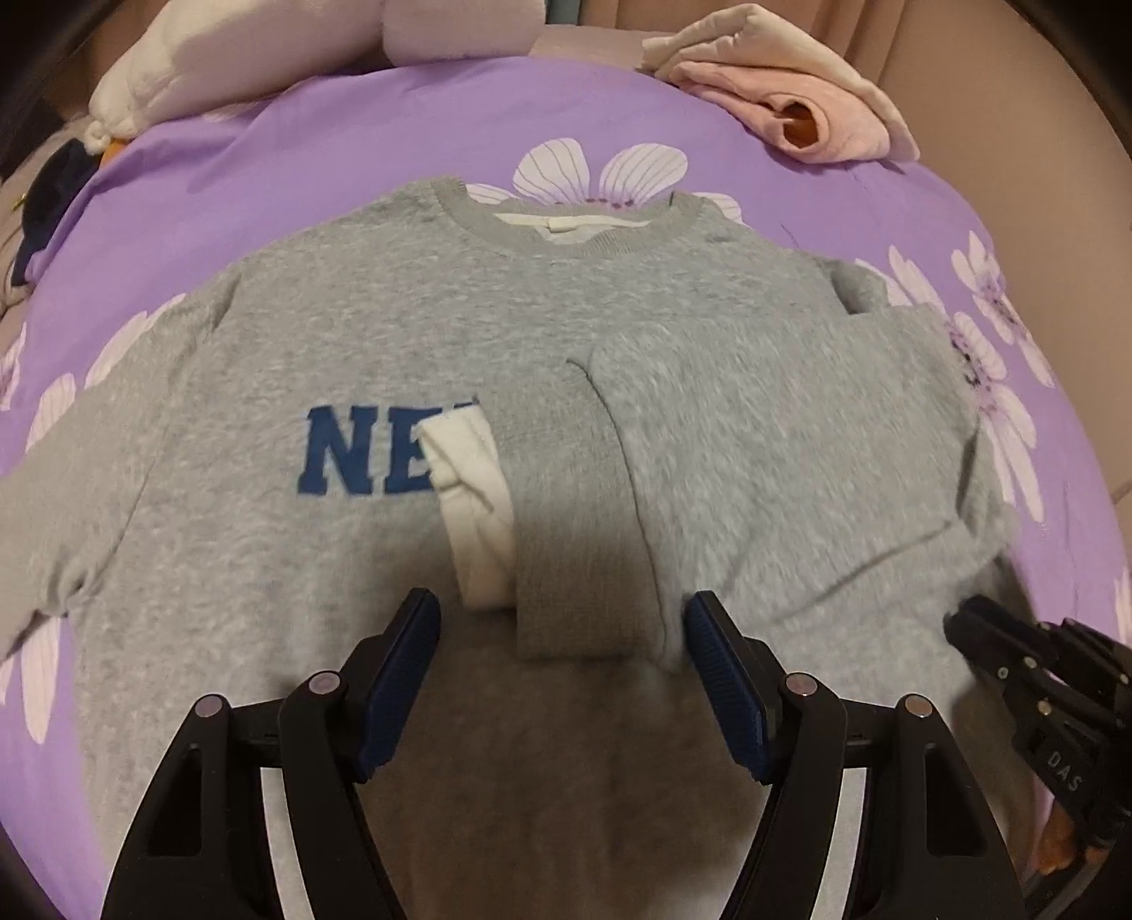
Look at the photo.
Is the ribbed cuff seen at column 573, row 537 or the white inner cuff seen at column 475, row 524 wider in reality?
The ribbed cuff

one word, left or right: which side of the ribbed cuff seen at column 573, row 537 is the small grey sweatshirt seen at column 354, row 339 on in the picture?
Left

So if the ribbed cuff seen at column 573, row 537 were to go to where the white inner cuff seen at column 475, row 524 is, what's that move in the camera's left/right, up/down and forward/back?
Left 2.7 cm / up 0.3 cm / forward 0.4 cm

